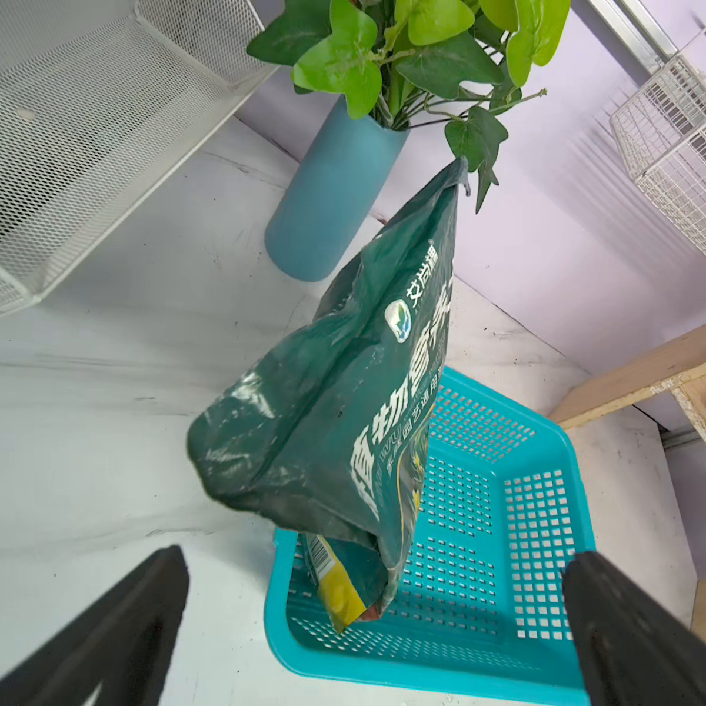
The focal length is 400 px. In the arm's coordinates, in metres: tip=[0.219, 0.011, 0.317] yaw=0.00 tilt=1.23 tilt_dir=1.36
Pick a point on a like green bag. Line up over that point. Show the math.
Like green bag: pixel (346, 398)
Where the gripper would land: (188, 663)
Offset right in the image ~ -0.006 m (measured in the arm's xy plane; from this camera angle, the point appears right of the landing spot)
Offset up in the image ~ 0.053 m
Image right, in the arm's axes = (cos(yaw), sin(yaw)) = (cos(0.00), sin(0.00)) = (1.000, 0.000)
Image up, in the arm's axes = (-sin(yaw), cos(yaw)) = (0.000, 1.000)
Move = offset right * image right + offset up * image up = -0.006 * (1.000, 0.000) + 0.053 * (0.000, 1.000) = (-0.006, 0.053) m
New position = tip + move = (0.219, 0.011) + (-0.006, 0.053) = (0.213, 0.064) m
Length of the move = sqrt((-0.006)**2 + 0.053**2) = 0.053 m
Already lined up (within 0.02 m)? 0.053 >= 0.02, so no
